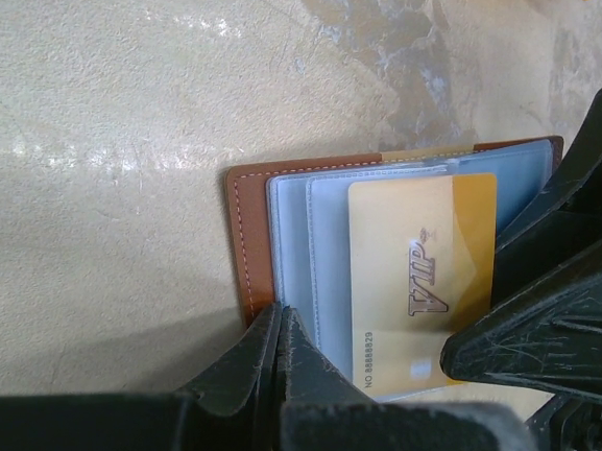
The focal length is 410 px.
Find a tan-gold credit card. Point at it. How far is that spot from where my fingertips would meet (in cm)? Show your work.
Where the fingertips would meet: at (280, 316), depth ≈ 14.8 cm
Tan-gold credit card: at (423, 232), depth ≈ 14.1 cm
Ahead = object depth - fingertip depth = 14.1 - 14.8 = -0.7 cm
Right of the fingertips ≈ 5.0 cm
Down from the fingertips ≈ -3.0 cm
Straight-line distance = sqrt(ahead^2 + right^2 + down^2) = sqrt((-0.7)^2 + 5.0^2 + (-3.0)^2) = 5.9 cm
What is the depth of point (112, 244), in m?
0.117
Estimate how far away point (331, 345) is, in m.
0.152
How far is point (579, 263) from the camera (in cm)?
12.4
